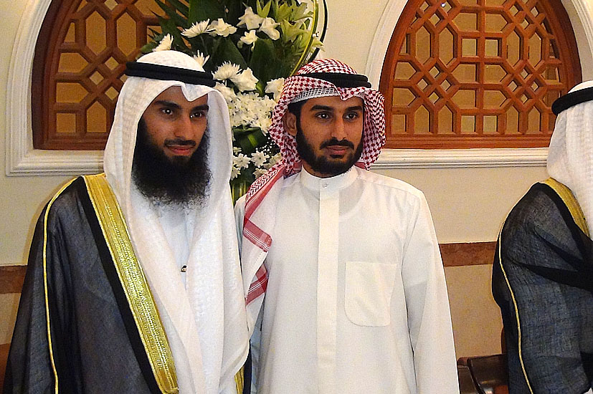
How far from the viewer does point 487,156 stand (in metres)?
4.17

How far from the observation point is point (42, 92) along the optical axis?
357cm

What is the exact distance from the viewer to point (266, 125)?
249 cm

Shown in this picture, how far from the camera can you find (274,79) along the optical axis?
2.63 metres

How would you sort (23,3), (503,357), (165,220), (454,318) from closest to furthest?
(165,220) → (503,357) → (23,3) → (454,318)

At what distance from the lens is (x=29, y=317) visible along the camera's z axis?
1830mm

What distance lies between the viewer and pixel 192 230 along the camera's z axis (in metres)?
2.11

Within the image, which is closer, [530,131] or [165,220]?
[165,220]

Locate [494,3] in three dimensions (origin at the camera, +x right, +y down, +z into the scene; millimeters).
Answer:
(1252, -1227, 4215)

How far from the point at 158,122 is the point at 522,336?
1.33 meters

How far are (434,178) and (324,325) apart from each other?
86.2 inches

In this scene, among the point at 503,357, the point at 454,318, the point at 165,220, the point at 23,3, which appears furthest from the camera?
the point at 454,318

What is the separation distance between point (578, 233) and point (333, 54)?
204 centimetres

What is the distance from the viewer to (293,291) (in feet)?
7.02

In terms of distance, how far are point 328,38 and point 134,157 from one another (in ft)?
6.67

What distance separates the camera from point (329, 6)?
12.5 feet

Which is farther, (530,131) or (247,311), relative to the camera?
(530,131)

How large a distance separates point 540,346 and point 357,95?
0.99m

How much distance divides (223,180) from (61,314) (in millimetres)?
647

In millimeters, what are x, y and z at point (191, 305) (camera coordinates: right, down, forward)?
(-313, 325, 1992)

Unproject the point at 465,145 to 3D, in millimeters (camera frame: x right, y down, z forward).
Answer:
(1069, -328, 4207)

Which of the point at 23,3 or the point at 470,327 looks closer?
the point at 23,3

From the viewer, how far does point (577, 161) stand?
2.24m
